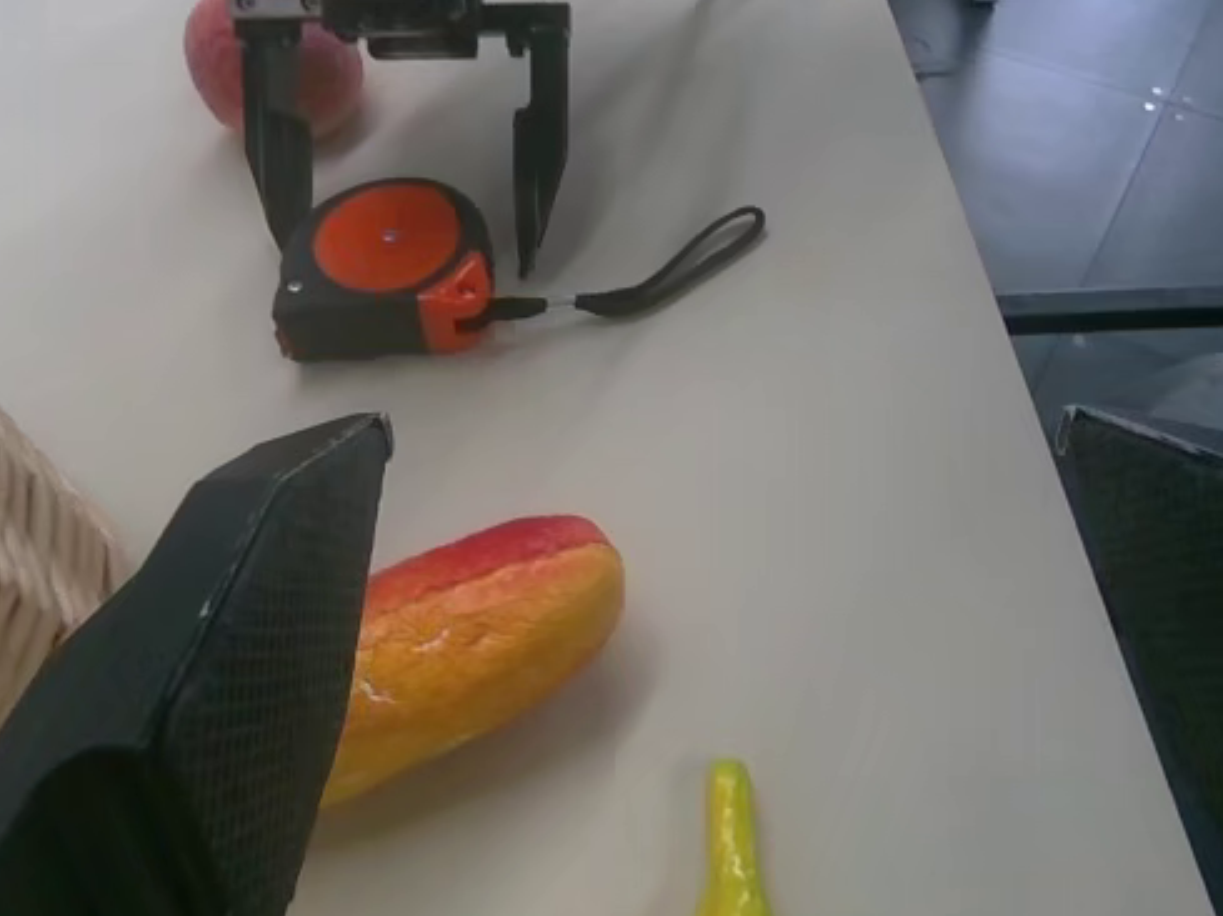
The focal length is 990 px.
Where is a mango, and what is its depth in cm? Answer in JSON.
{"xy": [491, 619], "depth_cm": 20.6}
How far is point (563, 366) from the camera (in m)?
0.299
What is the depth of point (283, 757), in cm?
7.0
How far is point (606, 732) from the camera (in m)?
0.233
